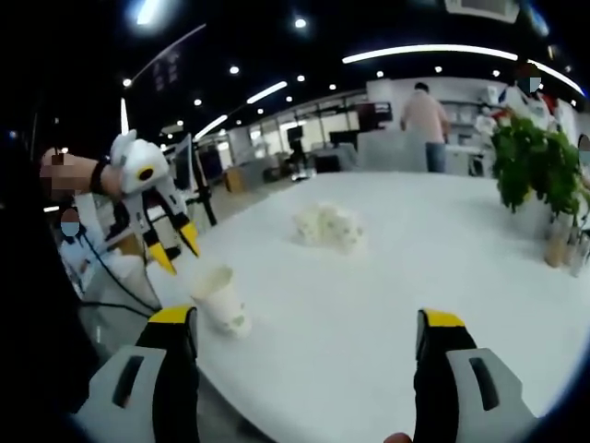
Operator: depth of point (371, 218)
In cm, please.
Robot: 55.6 centimetres
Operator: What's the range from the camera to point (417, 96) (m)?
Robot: 1.676 metres
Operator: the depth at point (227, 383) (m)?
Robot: 0.178 metres
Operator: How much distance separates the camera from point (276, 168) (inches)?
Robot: 222.7 inches
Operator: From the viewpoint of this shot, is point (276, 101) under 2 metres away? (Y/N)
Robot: N
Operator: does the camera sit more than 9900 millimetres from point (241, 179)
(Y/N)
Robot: N
